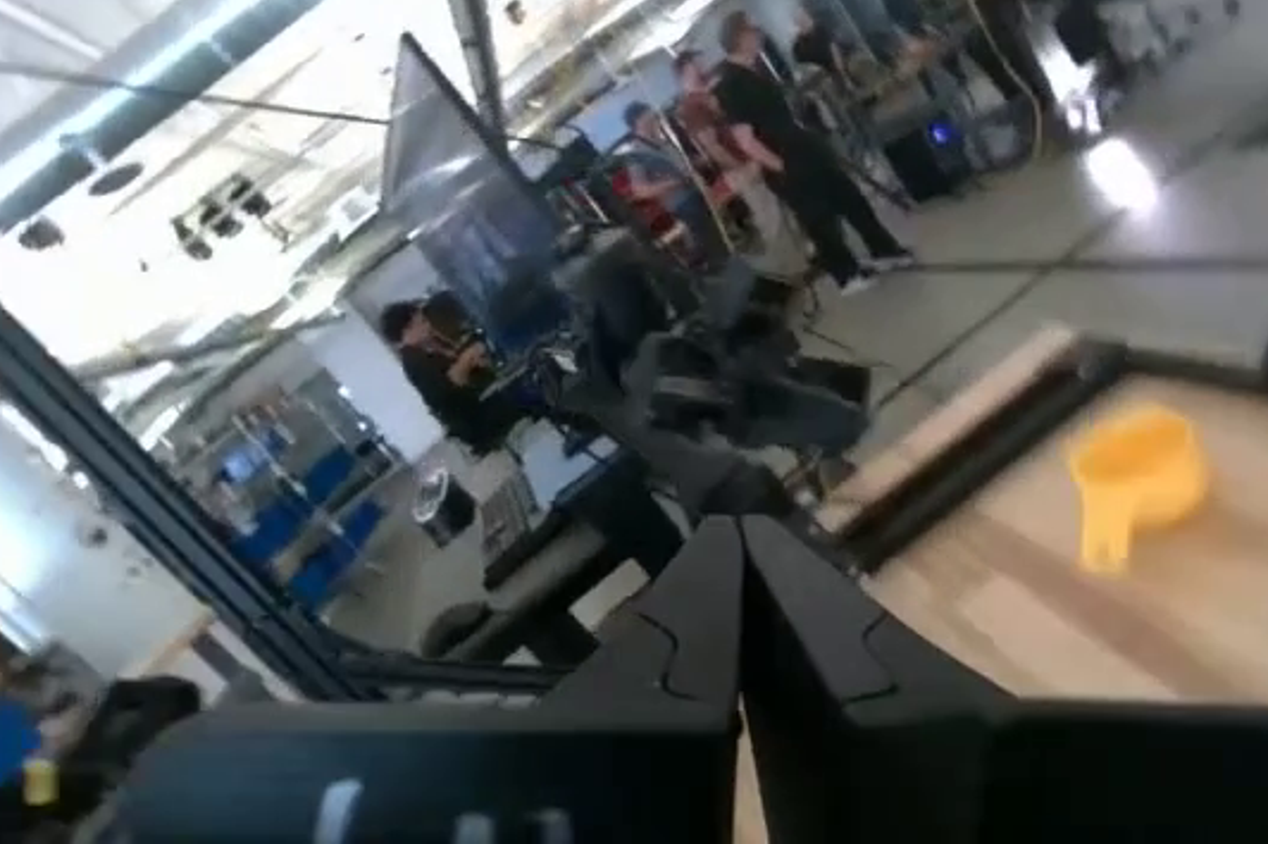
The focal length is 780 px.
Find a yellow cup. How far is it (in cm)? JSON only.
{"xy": [1135, 461], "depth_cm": 55.1}
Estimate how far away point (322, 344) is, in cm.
436.9
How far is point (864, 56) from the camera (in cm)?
462.9
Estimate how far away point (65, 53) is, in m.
3.591
